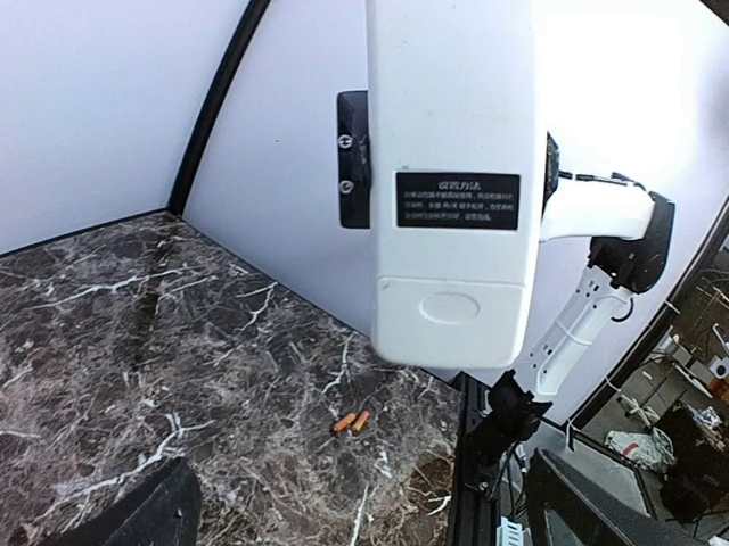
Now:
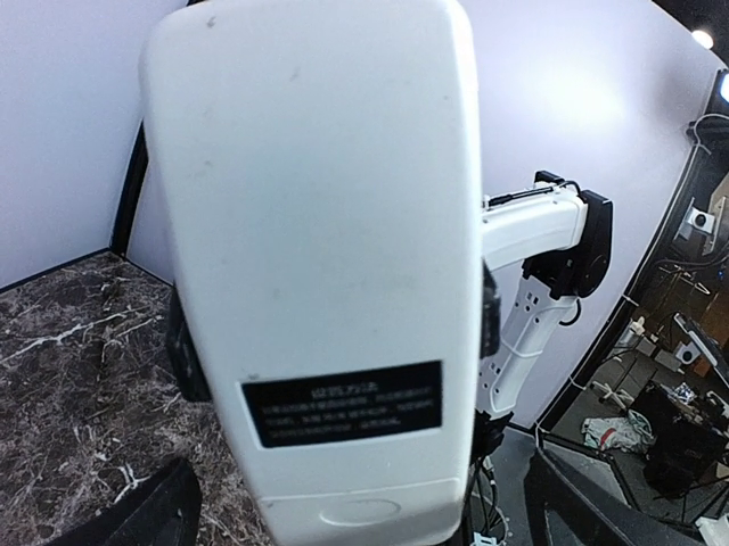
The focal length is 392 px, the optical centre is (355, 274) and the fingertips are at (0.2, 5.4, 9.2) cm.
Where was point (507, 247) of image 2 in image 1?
[581, 217]
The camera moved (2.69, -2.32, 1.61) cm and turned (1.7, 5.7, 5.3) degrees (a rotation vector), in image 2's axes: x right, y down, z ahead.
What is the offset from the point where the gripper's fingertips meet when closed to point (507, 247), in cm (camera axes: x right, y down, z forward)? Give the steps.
Match in image 1: (581, 217)
Lens distortion: too large to triangulate
Depth ≈ 31.0 cm
Right of the camera ≈ 12.7 cm
Down from the camera ≈ -2.3 cm
From the fingertips = (right, down, depth) − fingertips = (12.7, -2.3, 31.0) − (0.2, 5.4, 9.2) = (12.5, -7.7, 21.8) cm
Between the fingers? no
